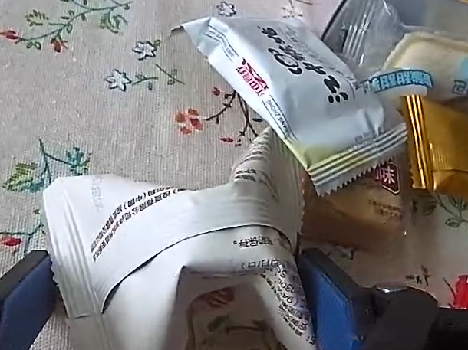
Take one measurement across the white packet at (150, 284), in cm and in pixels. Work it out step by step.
Physical span ≈ 5.5 cm
Edge pixels: (64, 302), (293, 256)
Span in pixels = √((293 − 64)² + (302 − 256)²) = 234 px
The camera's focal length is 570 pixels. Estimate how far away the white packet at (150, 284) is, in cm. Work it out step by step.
Distance from the camera = focal length × physical span ÷ span in pixels = 570 × 5.5 ÷ 234 = 13.4 cm
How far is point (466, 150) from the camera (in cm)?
20.2
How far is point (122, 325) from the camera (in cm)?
12.3
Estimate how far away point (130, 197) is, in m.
0.136
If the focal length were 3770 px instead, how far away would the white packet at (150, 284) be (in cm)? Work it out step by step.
Distance from the camera = focal length × physical span ÷ span in pixels = 3770 × 5.5 ÷ 234 = 88.6 cm
